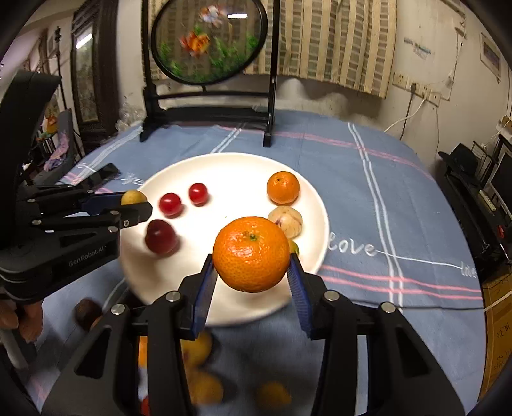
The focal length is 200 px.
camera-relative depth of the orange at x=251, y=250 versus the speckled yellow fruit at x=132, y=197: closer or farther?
Closer
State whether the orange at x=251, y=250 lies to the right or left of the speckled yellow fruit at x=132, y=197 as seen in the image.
Right
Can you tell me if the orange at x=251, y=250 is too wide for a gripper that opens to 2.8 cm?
Yep
